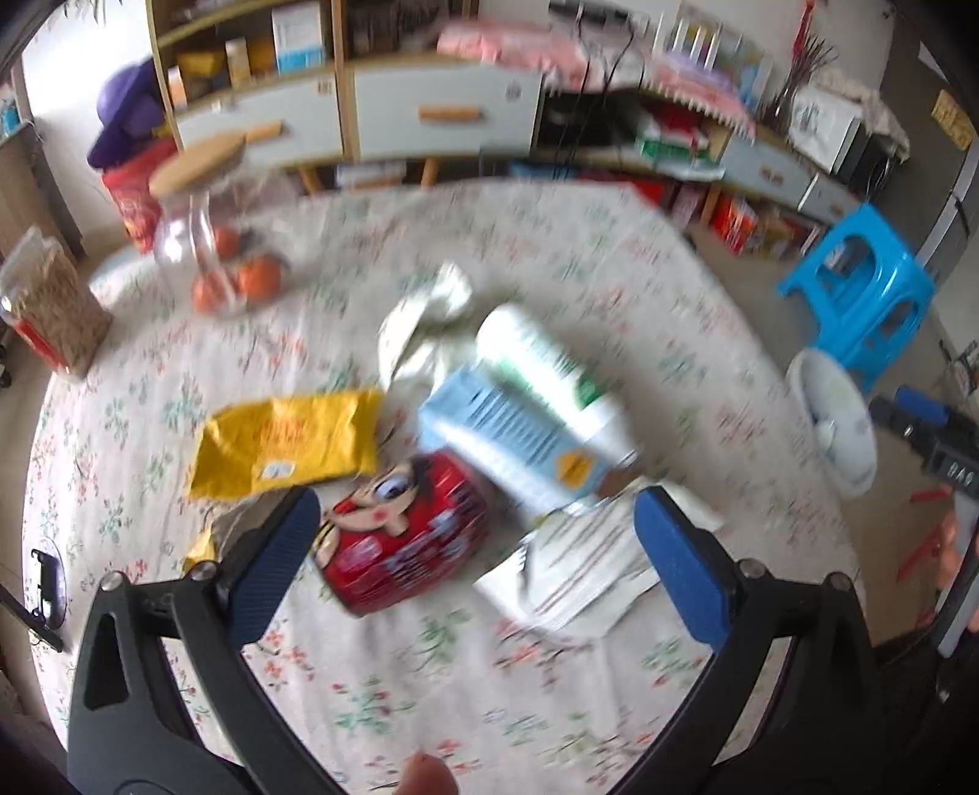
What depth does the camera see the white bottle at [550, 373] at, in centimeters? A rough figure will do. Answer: 19
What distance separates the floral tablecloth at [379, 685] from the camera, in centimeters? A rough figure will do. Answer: 14
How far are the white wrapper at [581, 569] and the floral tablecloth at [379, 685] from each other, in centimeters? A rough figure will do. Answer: 12
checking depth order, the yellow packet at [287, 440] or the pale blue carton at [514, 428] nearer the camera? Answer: pale blue carton
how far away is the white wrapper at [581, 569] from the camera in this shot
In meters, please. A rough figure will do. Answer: 0.15
